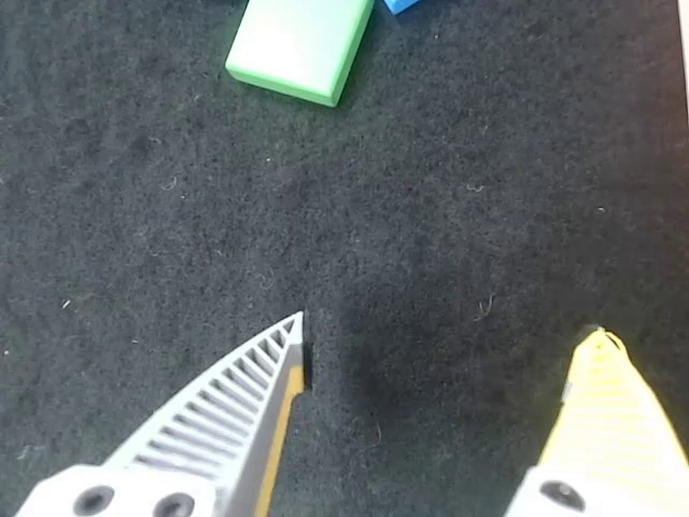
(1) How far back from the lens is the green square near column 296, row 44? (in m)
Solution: ~0.142 m
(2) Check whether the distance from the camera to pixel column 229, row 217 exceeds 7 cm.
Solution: yes
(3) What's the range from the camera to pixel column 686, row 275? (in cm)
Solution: ~12.3 cm
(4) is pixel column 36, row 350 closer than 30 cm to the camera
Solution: yes
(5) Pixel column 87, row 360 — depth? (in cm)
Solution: ~15.3 cm
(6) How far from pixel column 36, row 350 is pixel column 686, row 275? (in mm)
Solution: ~188 mm
